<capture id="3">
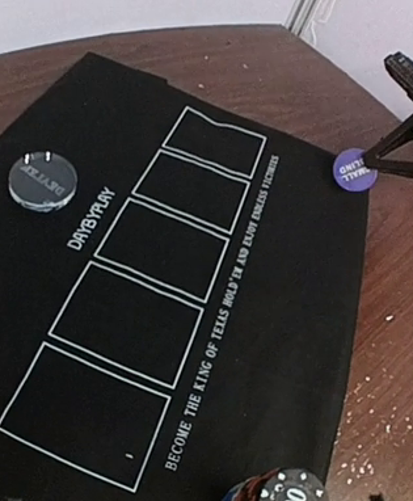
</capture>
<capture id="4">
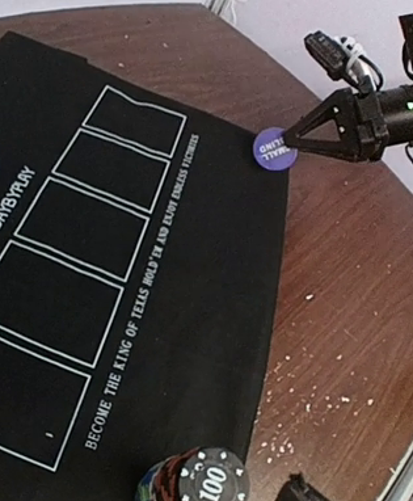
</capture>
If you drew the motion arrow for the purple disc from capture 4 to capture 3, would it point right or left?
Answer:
right
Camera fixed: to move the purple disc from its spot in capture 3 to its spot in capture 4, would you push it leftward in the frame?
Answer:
yes
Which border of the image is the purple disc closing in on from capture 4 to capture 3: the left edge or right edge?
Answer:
right edge
